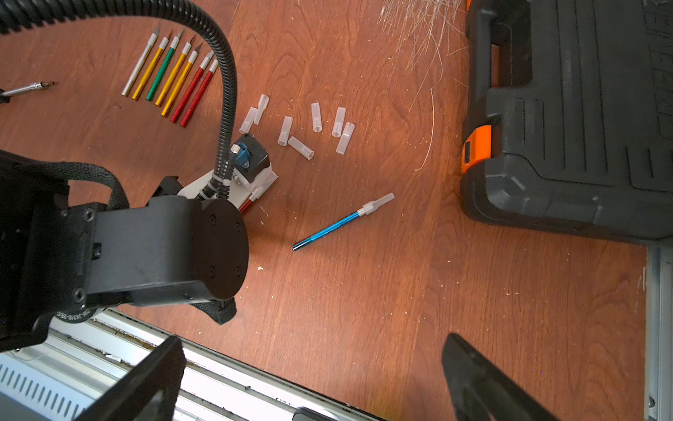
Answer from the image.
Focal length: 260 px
I'd like the distance from the camera to point (x=14, y=232). I need it in inches. Roughly is fine. Reply in plain English.
4 in or so.

What depth does the camera see point (x=293, y=299) at (inches)? Roughly is fine. Reply in plain English.
Maybe 13 in.

what is distance of point (x=401, y=151) to the camera
I need it in inches. Roughly is fine. Reply in plain English.
Somewhere near 14 in.

how far point (x=582, y=43) from point (x=401, y=151)
I need it in inches. Roughly is fine. Reply in plain English.
~8 in

Say whether point (x=383, y=7) sits closer to the lens than point (x=582, y=43) does. (yes/no)
No.

Estimate how far from the lens point (x=361, y=138) is. I need it in inches. Roughly is fine. Reply in plain English.
The depth is 14 in.

